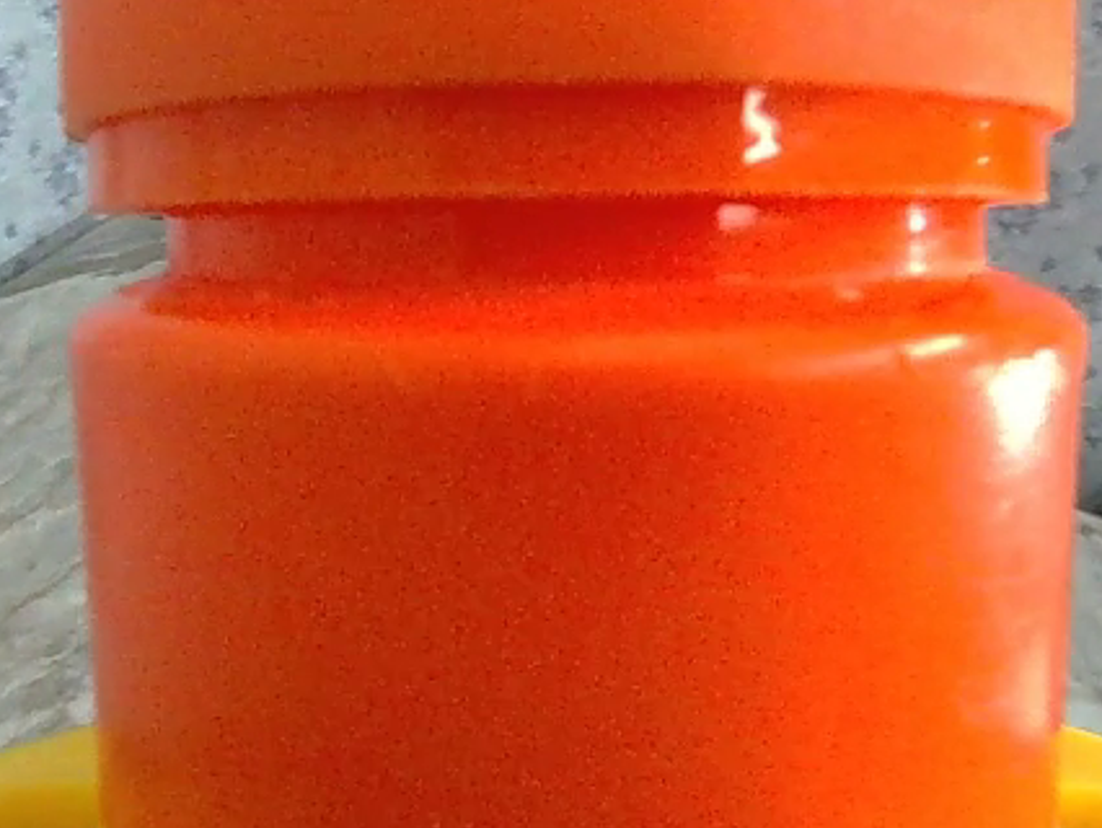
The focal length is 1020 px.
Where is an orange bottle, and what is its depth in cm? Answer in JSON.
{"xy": [580, 425], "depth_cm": 4.4}
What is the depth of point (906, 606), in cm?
4.7
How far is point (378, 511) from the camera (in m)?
0.045
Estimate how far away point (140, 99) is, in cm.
4.9
